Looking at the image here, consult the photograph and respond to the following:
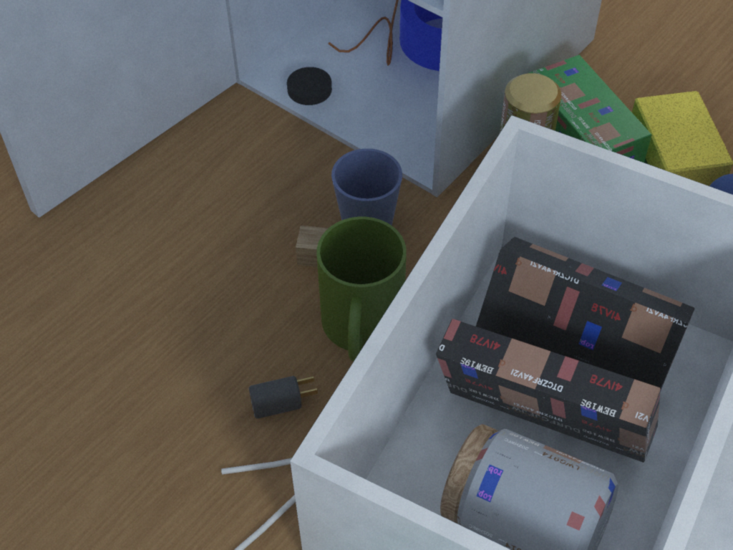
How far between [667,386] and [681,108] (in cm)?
32.3

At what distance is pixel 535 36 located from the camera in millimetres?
1116

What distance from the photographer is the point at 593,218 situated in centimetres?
97.7

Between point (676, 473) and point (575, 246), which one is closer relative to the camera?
point (676, 473)

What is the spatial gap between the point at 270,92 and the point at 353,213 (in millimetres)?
242

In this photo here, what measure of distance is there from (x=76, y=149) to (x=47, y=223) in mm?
82

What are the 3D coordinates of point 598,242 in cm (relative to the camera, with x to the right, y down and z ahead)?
(21.3, -3.0, 99.8)

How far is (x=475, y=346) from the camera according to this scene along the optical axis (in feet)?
2.923

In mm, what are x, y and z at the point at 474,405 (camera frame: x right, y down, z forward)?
(97, 116, 968)

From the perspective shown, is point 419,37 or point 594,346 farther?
point 419,37

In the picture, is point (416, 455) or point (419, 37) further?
point (419, 37)

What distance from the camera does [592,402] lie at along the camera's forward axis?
0.848 m

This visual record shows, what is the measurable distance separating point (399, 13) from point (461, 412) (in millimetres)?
540

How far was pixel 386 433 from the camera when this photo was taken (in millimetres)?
931

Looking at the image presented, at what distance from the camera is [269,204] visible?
43.98 inches

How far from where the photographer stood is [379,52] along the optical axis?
124.5 centimetres

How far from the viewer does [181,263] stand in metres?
1.071
